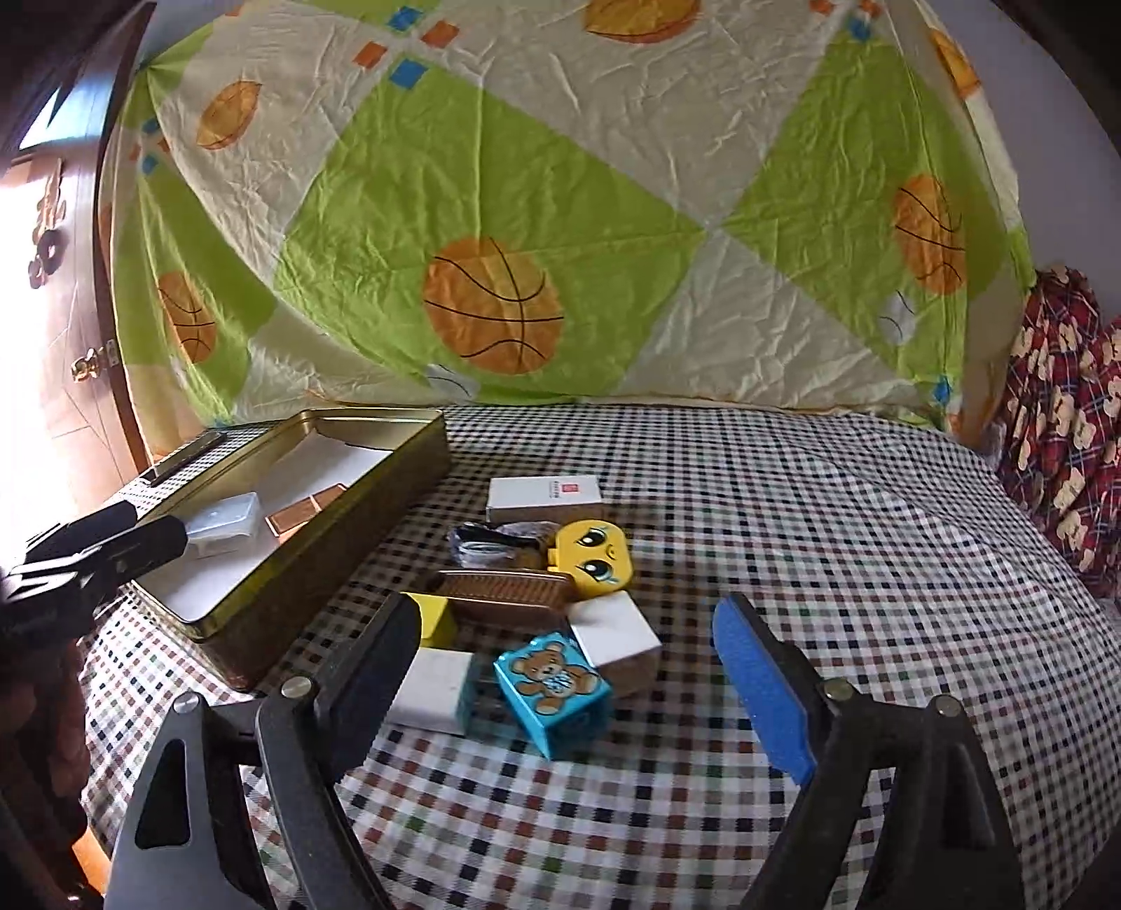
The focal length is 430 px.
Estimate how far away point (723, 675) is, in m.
0.182
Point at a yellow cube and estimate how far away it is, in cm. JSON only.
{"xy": [438, 627], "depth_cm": 19.1}
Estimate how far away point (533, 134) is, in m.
0.334
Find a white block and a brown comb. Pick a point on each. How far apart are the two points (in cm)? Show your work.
White block: at (438, 687), depth ≈ 16.1 cm
Brown comb: at (511, 598), depth ≈ 19.5 cm
Difference in the image plane ≈ 4.3 cm
Depth difference = 19.5 − 16.1 = 3.4 cm
Straight-line distance = √(difference in the image plane² + depth difference²) = √(4.3² + 3.4²) = 5.5 cm
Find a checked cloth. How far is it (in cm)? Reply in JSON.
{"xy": [877, 544], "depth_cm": 25.2}
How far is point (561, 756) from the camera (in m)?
0.151
